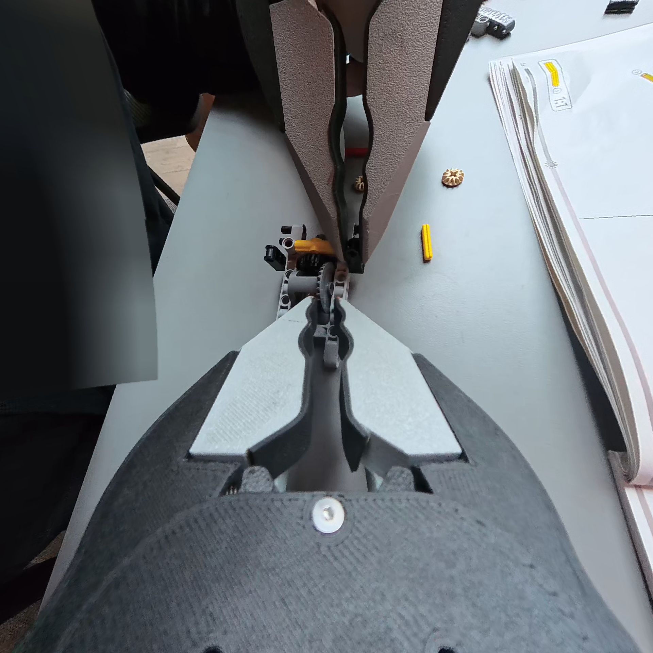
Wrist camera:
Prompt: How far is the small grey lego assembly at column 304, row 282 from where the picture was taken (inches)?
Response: 6.0 in

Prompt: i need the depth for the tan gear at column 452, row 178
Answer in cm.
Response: 17.3 cm

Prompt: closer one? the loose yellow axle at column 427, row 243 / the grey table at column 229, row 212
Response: The loose yellow axle

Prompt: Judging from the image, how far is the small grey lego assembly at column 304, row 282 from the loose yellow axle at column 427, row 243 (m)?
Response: 0.077 m

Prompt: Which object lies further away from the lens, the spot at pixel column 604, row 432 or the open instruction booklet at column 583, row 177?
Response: The open instruction booklet at column 583, row 177

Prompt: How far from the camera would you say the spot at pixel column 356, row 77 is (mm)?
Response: 150 mm

